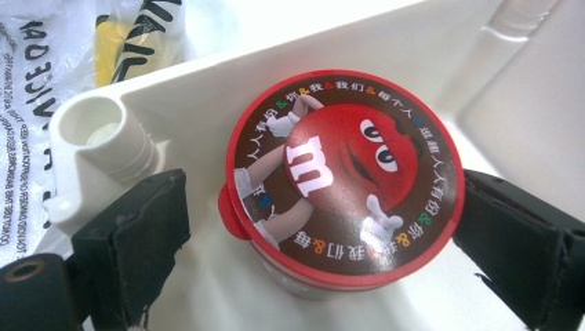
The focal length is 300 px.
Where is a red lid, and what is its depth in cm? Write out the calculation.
Location: (342, 196)
Edges: (228, 151), (460, 209)
Size in the image = sqrt((460 - 228)**2 + (209 - 151)**2) = 239 px
Actual size ~ 6.2 cm
Depth = focal length * actual size / size in the image = 300 * 6.2 / 239 = 7.8 cm
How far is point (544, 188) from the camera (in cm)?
14.9
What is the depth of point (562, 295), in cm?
6.1
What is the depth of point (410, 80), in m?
0.144
